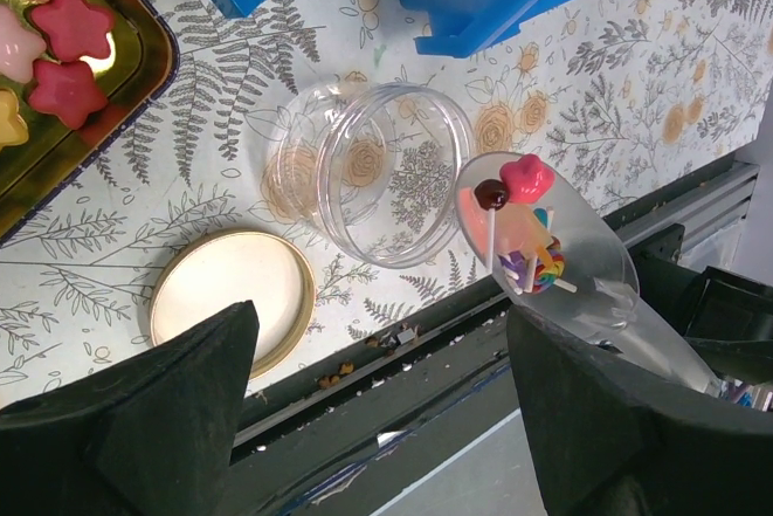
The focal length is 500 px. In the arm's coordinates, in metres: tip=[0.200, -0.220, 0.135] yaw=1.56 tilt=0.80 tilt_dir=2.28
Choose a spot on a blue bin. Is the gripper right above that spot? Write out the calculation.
Blue bin: at (478, 0)
Where the gripper would land: (222, 212)
Offset right in the image ≈ 0.095 m
Offset up in the image ≈ 0.092 m
Image right, in the arm's axes = (cos(yaw), sin(yaw)) = (cos(1.56), sin(1.56)) = (0.011, 1.000)
Image up, in the arm's axes = (-sin(yaw), cos(yaw)) = (-1.000, 0.011)
Move = offset right × image right + offset up × image up = 0.095 × (0.011, 1.000) + 0.092 × (-1.000, 0.011) = (-0.091, 0.096) m
Target = tip + move = (0.200, -0.220) + (-0.091, 0.096) = (0.109, -0.124) m
Length of the move = √((-0.091)² + 0.096²) = 0.132 m
Lined up (within 0.02 m)? 0.132 ≥ 0.02, so no
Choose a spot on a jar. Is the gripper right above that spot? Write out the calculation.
Jar: at (368, 156)
Where the gripper would land: (222, 212)
Offset right in the image ≈ 0.085 m
Offset up in the image ≈ 0.017 m
Image right, in the arm's axes = (cos(yaw), sin(yaw)) = (cos(1.56), sin(1.56)) = (0.011, 1.000)
Image up, in the arm's axes = (-sin(yaw), cos(yaw)) = (-1.000, 0.011)
Move = offset right × image right + offset up × image up = 0.085 × (0.011, 1.000) + 0.017 × (-1.000, 0.011) = (-0.016, 0.085) m
Target = tip + move = (0.200, -0.220) + (-0.016, 0.085) = (0.184, -0.135) m
Length of the move = √((-0.016)² + 0.085²) = 0.086 m
Lined up (within 0.02 m)? 0.086 ≥ 0.02, so no
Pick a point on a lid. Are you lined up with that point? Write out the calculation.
Lid: at (234, 267)
Where the gripper would land: (222, 212)
Offset right in the image ≈ 0.001 m
Offset up in the image ≈ -0.029 m
Image right, in the arm's axes = (cos(yaw), sin(yaw)) = (cos(1.56), sin(1.56)) = (0.011, 1.000)
Image up, in the arm's axes = (-sin(yaw), cos(yaw)) = (-1.000, 0.011)
Move = offset right × image right + offset up × image up = 0.001 × (0.011, 1.000) + (-0.029) × (-1.000, 0.011) = (0.029, 0.001) m
Target = tip + move = (0.200, -0.220) + (0.029, 0.001) = (0.229, -0.219) m
Length of the move = √(0.029² + 0.001²) = 0.029 m
Lined up (within 0.02 m)? 0.029 ≥ 0.02, so no
